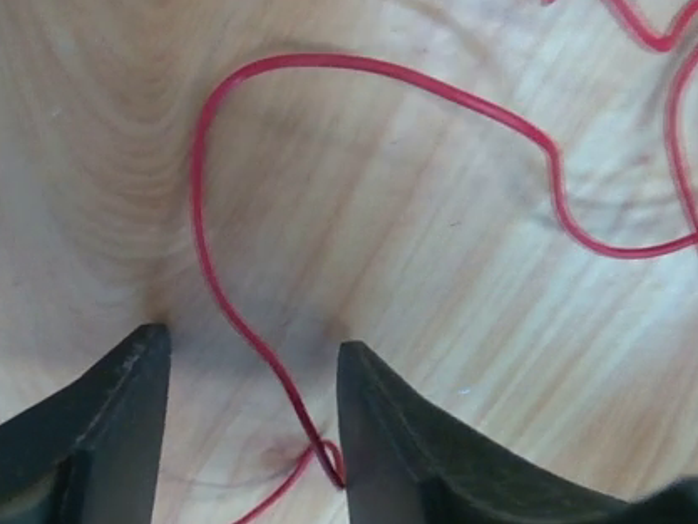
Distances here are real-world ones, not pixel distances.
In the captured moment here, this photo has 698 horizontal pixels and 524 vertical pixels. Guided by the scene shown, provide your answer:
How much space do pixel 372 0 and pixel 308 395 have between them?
8.8 centimetres

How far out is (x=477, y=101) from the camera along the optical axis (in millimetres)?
125

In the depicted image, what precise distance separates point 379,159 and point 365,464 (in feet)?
0.172

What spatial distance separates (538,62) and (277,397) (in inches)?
3.47

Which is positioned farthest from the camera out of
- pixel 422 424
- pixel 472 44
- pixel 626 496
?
pixel 626 496

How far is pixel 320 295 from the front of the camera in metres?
0.146

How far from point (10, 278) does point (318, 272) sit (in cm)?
6.0

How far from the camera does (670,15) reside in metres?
0.121

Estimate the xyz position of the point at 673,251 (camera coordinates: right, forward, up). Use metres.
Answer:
(0.064, 0.152, 0.002)

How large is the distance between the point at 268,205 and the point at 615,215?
6.6cm

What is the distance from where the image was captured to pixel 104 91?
0.113 metres

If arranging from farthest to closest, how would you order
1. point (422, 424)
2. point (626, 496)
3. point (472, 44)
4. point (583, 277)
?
point (626, 496) → point (583, 277) → point (472, 44) → point (422, 424)

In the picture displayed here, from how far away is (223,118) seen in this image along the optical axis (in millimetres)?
119

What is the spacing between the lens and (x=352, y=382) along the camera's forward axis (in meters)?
0.123

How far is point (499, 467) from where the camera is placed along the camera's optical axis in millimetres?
84

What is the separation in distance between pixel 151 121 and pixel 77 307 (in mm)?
44

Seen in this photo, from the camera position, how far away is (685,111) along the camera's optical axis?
132 millimetres

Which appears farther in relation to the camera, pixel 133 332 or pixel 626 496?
pixel 626 496

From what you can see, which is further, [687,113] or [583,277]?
[583,277]

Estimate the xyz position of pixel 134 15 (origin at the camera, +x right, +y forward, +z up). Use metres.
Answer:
(-0.033, 0.107, 0.038)

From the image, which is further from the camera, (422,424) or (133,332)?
(133,332)

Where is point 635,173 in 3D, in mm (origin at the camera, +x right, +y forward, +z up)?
(51, 139, 16)

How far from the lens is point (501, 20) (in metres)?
0.117
